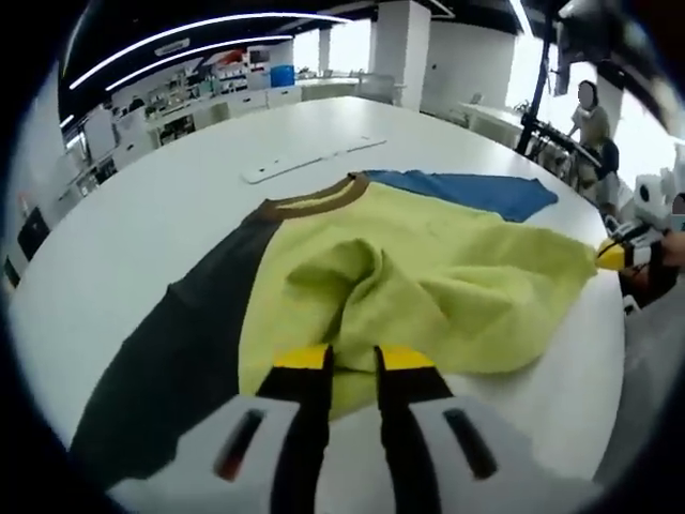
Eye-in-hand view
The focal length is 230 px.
Input: I'm wondering how far the point at (284, 206) is from the dark sleeve @ (171, 353).
A) 7.4 inches
B) 3.5 inches
Output: A)
Input: Of the dark sleeve @ (171, 353) and the desk @ (495, 116), which has the smaller depth?
A) the dark sleeve
B) the desk
Output: A)
Input: For this image, determine the depth of the flat white strip @ (310, 161).
A) 27.2 inches
B) 13.4 inches
Output: B)
Input: How far is the point at (310, 298) from me, looking through this camera?
A) 6.3 inches
B) 3.2 inches
Output: A)
Input: More than 5.8 inches between the camera and the brown collar @ (310, 201)?
A) No
B) Yes
Output: B)
Input: What distance is the point at (454, 75) from the camera at?
A) 127.2 inches
B) 37.9 inches
C) 233.1 inches
D) 69.4 inches
Output: A)
